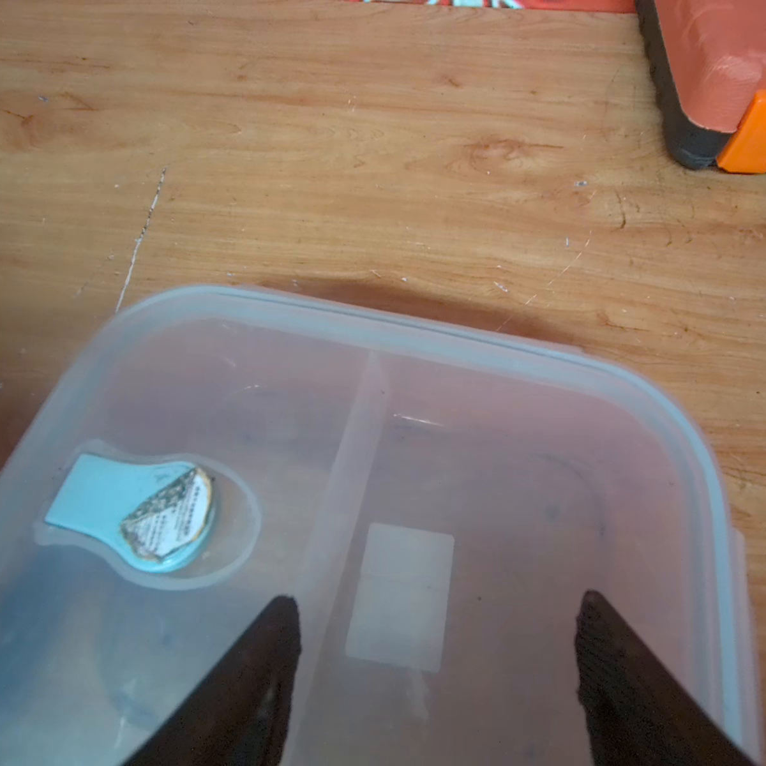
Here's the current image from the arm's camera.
Width of the white sticker at column 168, row 519 please. In metres, please.
0.023 metres

What's the depth of the lid at column 419, row 474 in this frame in metres?
0.185 metres

What's the z-distance of the white sticker at column 168, row 519 from the camera in metres?
0.169 metres

